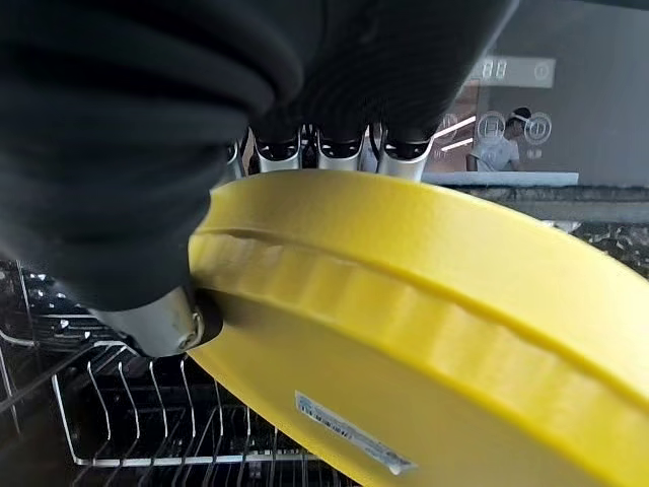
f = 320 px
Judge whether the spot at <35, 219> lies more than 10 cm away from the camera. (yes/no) no
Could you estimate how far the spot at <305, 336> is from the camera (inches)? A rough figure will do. 3
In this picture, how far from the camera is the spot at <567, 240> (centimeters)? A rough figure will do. 6
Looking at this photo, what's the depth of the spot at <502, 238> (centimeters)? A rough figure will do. 6
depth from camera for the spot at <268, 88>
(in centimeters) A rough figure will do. 6
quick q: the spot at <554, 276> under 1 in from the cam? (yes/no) no
